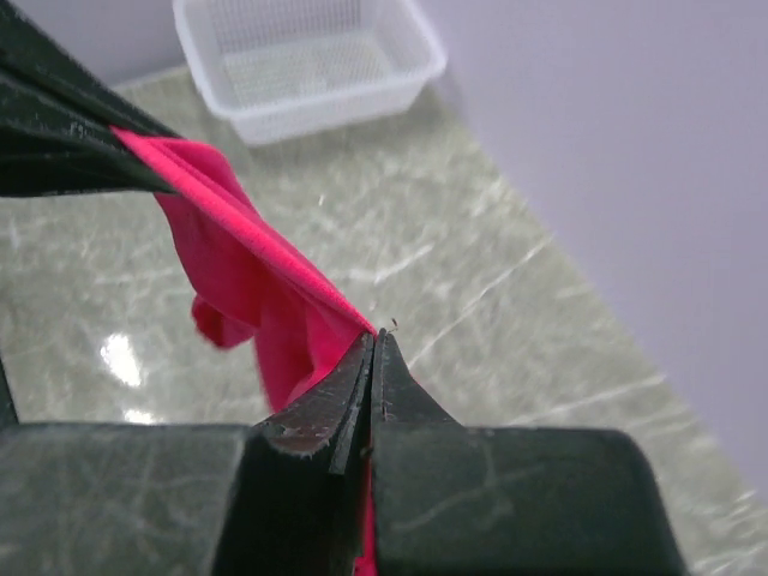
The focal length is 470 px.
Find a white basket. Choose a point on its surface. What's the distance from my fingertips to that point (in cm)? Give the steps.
Where the fingertips would meet: pixel (376, 344), depth ≈ 14.9 cm
White basket: pixel (286, 69), depth ≈ 78.2 cm
Ahead = object depth - fingertip depth = 78.2 - 14.9 = 63.3 cm
Right of the fingertips ≈ -17.3 cm
Down from the fingertips ≈ -37.9 cm
Total distance = √(ahead² + right² + down²) = √(63.3² + (-17.3)² + (-37.9)²) = 75.8 cm
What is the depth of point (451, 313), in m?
0.629
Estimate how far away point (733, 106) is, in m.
0.422
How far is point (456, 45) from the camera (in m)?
0.715
